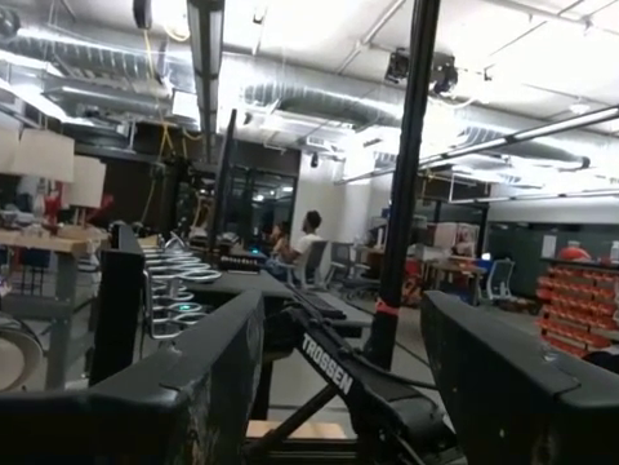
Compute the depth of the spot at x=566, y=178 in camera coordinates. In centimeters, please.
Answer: ~498.5 centimeters.
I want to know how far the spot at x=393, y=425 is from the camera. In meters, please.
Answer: ~0.371 meters.
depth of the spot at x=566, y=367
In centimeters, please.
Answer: ~6.4 centimeters.
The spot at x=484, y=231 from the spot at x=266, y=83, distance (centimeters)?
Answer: ~300.2 centimeters.
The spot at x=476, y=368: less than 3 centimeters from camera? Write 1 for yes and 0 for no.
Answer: 0
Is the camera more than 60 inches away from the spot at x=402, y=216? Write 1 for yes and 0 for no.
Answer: 0
